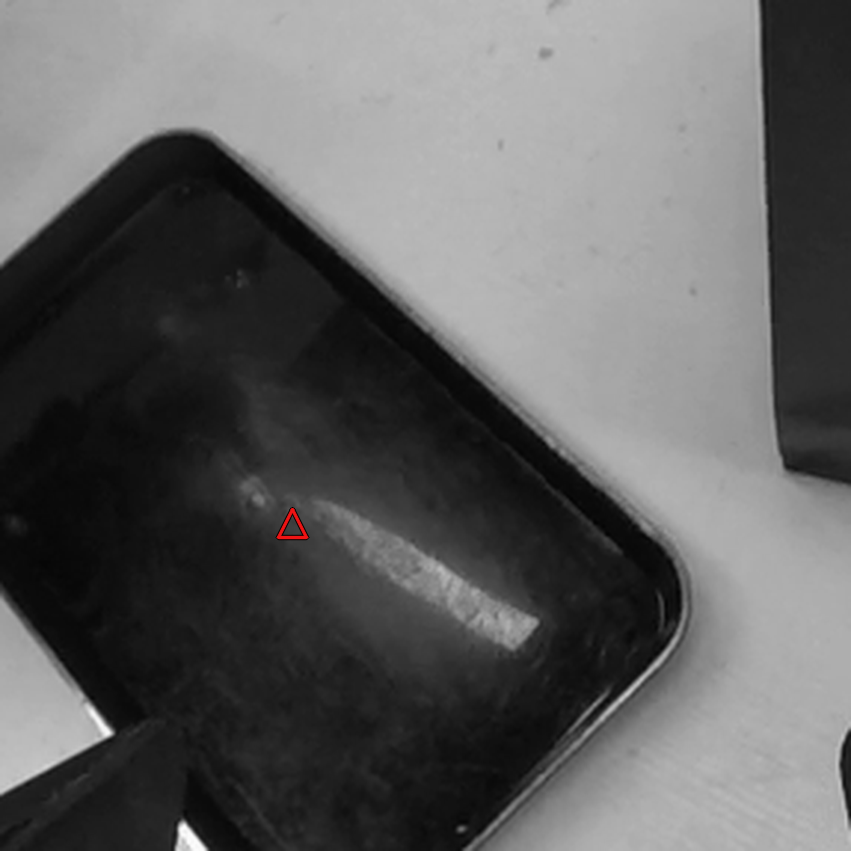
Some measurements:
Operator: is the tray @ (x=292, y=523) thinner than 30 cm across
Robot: yep
